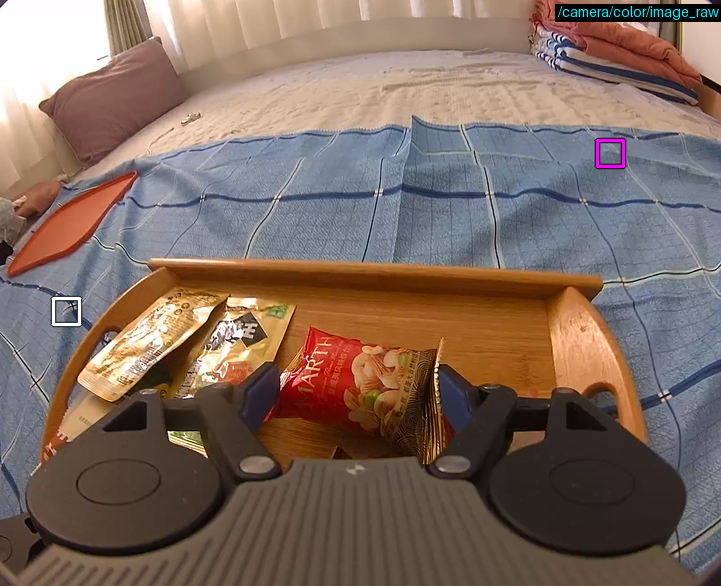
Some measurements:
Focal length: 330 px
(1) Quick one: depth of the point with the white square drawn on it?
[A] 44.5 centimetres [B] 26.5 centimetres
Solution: [B]
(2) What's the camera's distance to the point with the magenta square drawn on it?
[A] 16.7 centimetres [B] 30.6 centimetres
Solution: [B]
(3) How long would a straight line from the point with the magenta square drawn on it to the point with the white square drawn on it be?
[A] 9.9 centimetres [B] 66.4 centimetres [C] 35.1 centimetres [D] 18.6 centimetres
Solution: [B]
